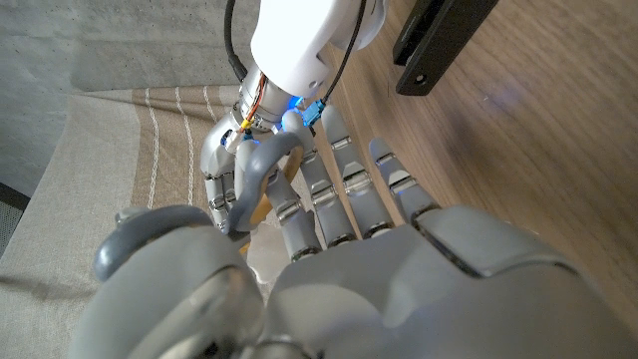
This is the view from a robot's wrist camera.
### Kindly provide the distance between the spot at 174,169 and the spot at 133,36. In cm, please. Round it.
42 centimeters

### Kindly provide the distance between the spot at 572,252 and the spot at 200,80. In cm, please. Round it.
104 centimeters

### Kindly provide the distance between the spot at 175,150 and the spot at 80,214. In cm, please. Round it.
29 centimeters

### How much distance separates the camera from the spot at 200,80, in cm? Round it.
88 centimeters

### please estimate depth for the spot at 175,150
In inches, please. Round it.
30 inches

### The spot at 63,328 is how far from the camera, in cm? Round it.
48 centimeters

